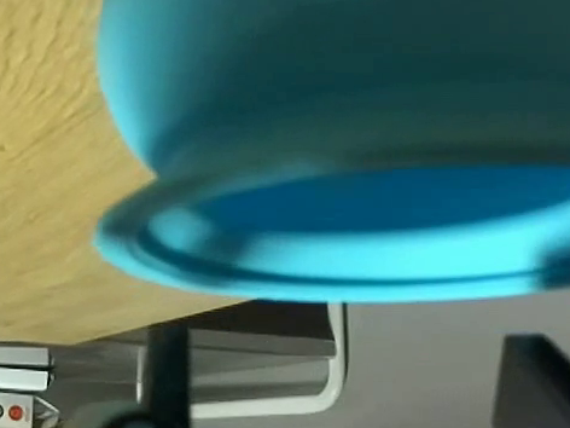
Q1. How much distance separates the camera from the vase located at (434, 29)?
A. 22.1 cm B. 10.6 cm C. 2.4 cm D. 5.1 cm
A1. B.

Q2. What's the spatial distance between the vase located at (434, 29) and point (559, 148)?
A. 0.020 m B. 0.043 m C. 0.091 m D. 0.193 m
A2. A.

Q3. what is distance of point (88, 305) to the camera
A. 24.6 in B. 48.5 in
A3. A.

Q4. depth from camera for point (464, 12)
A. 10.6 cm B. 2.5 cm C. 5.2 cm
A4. A.

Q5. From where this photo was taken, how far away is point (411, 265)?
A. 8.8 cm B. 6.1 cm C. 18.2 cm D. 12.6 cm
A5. C.

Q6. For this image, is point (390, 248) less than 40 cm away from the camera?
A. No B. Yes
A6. B.

